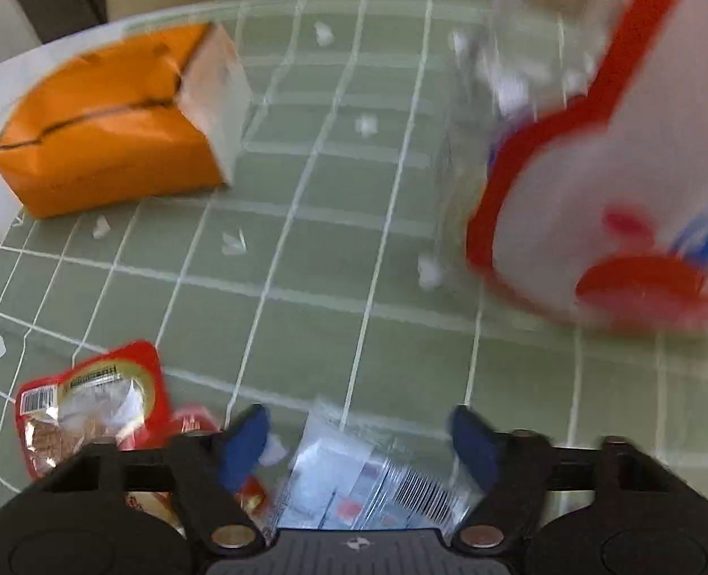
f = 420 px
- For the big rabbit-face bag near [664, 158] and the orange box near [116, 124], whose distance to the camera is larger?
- Probably the orange box.
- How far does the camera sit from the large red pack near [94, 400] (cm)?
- About 16cm from the camera.
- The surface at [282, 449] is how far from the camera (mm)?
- 158mm or so.
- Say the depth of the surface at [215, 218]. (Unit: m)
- Somewhere near 0.21m.
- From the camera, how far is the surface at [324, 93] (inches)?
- I'd estimate 10in.
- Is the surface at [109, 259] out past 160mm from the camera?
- yes
